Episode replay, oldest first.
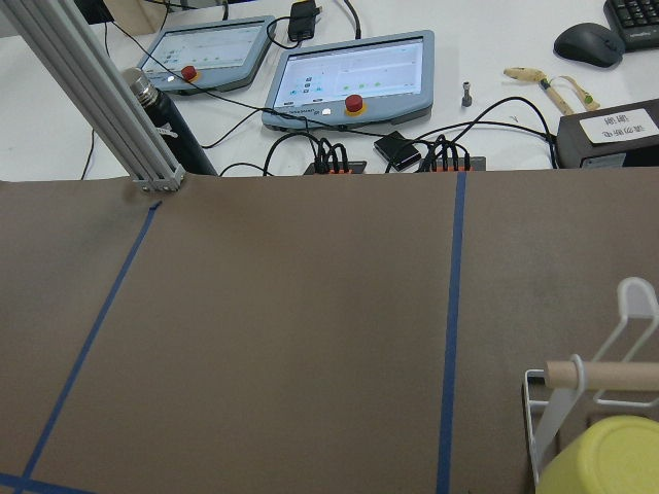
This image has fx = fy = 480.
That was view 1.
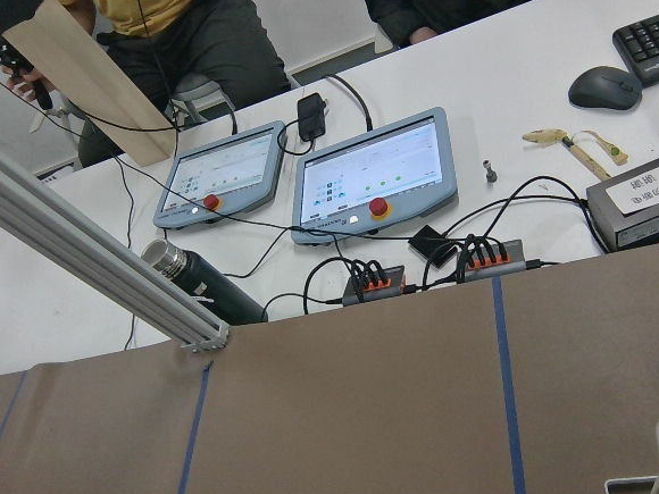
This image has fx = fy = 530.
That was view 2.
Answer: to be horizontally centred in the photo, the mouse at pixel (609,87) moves left.
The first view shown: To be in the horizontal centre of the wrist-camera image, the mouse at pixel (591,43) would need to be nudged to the left.
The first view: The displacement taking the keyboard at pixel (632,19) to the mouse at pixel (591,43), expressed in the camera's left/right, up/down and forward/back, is 0.081 metres to the left, 0.049 metres down and 0.022 metres back.
